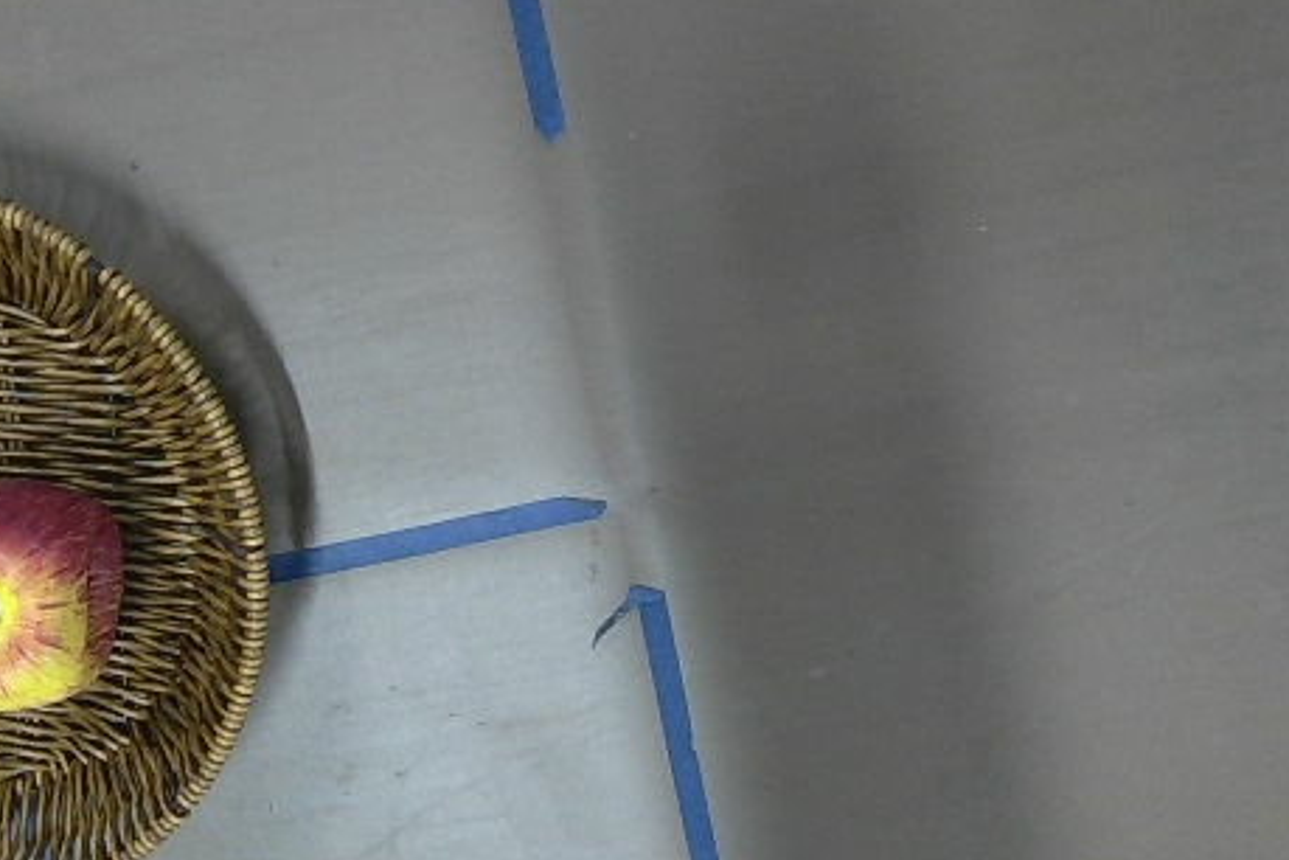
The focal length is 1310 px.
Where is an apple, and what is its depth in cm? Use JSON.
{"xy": [7, 577], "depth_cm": 38.8}
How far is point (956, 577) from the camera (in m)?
0.446
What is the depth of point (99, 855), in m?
0.447
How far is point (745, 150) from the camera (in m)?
0.418
